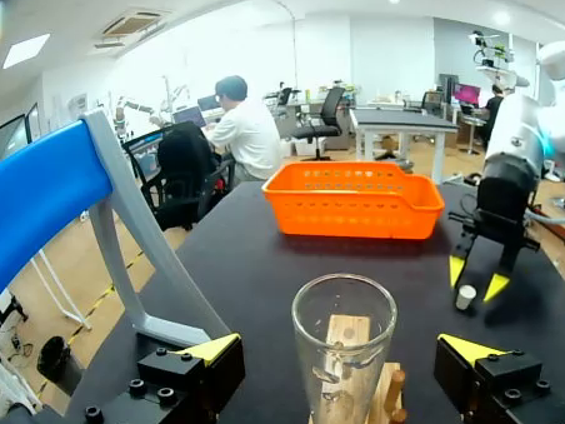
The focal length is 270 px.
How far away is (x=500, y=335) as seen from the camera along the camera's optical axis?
202 millimetres

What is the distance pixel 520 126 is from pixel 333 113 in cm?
268.3

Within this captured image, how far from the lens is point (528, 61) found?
2962 mm

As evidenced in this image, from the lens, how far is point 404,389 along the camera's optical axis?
0.621 feet

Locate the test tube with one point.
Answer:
(344, 380)

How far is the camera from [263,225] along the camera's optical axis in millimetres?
514

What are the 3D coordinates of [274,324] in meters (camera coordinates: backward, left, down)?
(-0.297, 0.013, 0.133)

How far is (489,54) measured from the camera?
53.62 inches

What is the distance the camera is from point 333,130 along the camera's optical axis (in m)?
2.770

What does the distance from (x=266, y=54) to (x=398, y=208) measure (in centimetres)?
540.8

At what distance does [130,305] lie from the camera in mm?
283

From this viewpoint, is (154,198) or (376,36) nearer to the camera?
(154,198)

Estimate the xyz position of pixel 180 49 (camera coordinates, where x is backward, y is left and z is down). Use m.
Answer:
(-5.108, 2.599, -3.835)

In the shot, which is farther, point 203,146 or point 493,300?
point 203,146

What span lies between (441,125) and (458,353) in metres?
1.774

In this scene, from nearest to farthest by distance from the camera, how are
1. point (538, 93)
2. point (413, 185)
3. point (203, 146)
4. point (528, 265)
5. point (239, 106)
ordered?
point (528, 265) → point (413, 185) → point (203, 146) → point (239, 106) → point (538, 93)

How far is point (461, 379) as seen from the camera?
61mm

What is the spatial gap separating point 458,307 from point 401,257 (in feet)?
0.404
